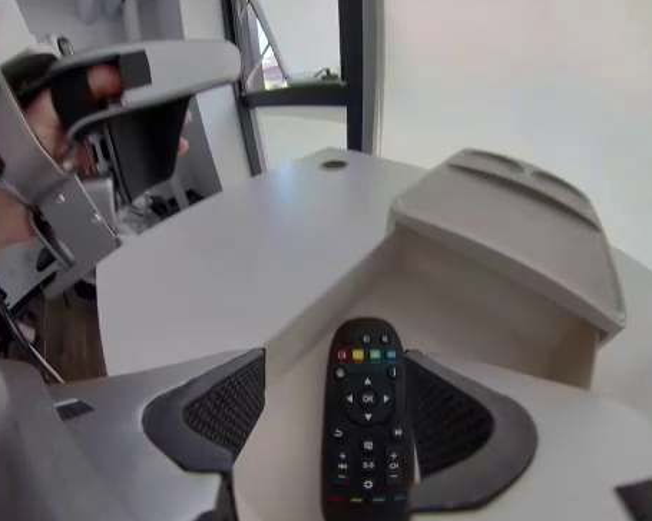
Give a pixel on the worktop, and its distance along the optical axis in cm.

column 228, row 255, 26.0 cm

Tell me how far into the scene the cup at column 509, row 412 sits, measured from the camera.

I can't spot any cup.

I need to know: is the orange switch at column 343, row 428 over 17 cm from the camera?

No orange switch in view, so I can't say.

